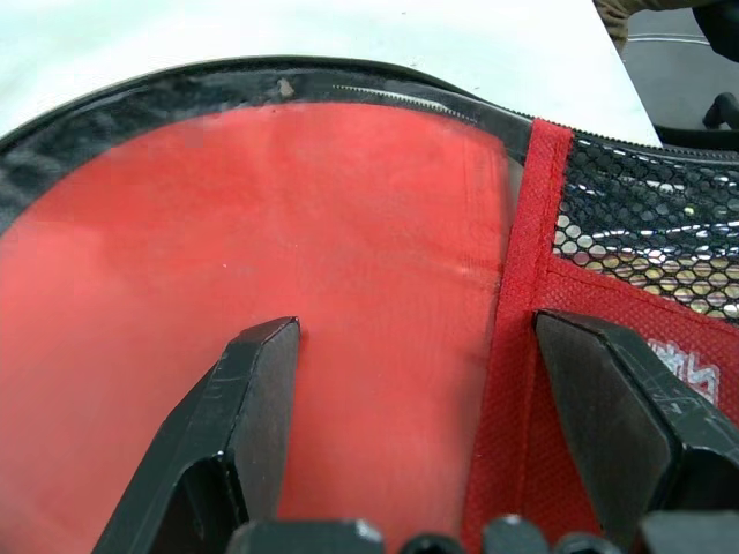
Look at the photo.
The camera is separated from the point at (417, 334) by 107 millimeters.
The table tennis paddle at (290, 266) appears at a camera distance of 118 millimeters.
Seen from the camera, the point at (426, 22) lies at a depth of 203 millimeters.
In this image, the depth of the point at (566, 279) is roughly 109 millimeters.
The estimated depth of the point at (27, 194) from the camera is 130 millimeters.
The point at (447, 216) sits 122 millimeters from the camera.
The depth of the point at (458, 351) is 105 millimeters.
